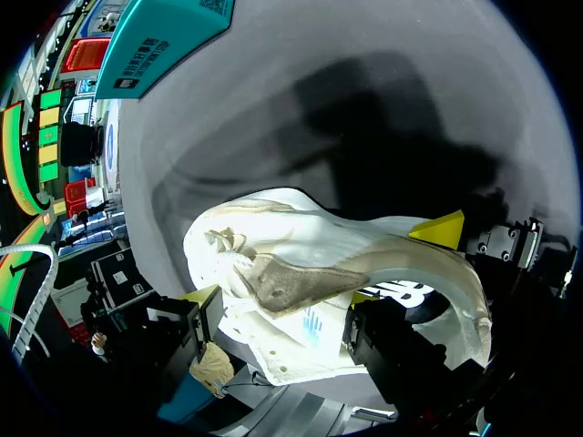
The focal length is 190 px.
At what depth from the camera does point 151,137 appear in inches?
12.26

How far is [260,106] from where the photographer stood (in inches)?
6.80

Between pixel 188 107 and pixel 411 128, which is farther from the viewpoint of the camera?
pixel 188 107

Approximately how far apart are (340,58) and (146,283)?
2.33m

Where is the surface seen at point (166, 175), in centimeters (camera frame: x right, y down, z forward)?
(-21.6, -7.8, 29.9)

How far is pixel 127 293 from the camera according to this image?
4.538 ft

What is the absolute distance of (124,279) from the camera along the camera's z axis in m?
1.50

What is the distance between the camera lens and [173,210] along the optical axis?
12.17 inches

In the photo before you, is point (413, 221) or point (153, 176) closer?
point (413, 221)

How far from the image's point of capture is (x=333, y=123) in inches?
5.66

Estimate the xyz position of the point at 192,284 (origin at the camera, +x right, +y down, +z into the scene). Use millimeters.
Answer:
(-186, 135, 342)

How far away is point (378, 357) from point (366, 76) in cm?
18.1

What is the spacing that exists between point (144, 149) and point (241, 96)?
1.063ft

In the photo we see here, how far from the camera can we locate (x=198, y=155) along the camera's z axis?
0.24 m

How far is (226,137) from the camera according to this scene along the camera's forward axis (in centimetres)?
20.5

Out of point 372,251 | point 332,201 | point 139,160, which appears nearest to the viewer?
point 372,251

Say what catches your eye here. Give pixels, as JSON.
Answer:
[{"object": "tongue", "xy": [291, 283]}]

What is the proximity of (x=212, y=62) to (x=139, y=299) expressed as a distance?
2139 millimetres
